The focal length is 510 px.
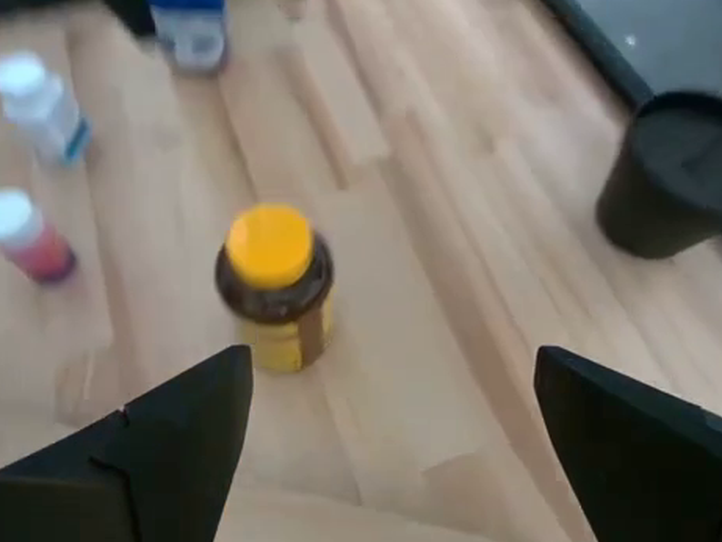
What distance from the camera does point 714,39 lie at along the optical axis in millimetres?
1939

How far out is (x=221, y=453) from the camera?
3.38 inches

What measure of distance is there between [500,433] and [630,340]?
0.451ft

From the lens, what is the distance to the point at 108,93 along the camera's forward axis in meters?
0.501

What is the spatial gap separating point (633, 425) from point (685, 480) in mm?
11

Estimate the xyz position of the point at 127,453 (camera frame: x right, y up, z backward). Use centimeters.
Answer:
(-2.8, -2.2, -6.0)

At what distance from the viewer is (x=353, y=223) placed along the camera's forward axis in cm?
44.6

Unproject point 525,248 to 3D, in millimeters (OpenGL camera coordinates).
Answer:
(143, 20, -445)

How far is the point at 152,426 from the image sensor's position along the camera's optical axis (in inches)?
2.65

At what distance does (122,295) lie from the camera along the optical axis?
40.0cm

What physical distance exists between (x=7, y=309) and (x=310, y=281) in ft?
0.880

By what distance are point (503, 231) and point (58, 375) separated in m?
0.376

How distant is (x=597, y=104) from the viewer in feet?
1.754

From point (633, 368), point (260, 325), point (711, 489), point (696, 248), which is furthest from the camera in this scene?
point (696, 248)

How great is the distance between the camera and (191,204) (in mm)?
444

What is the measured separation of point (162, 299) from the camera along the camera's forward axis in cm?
40.1

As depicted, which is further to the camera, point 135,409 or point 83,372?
point 83,372

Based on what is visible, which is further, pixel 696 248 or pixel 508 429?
pixel 696 248

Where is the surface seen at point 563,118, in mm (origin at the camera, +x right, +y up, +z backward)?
(205, 155, -522)

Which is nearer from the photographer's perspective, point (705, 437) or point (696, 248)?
point (705, 437)

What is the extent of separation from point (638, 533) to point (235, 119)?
0.486m

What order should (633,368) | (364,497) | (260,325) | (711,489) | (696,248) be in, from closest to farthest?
(711,489) < (260,325) < (364,497) < (633,368) < (696,248)

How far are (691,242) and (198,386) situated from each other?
0.436 meters
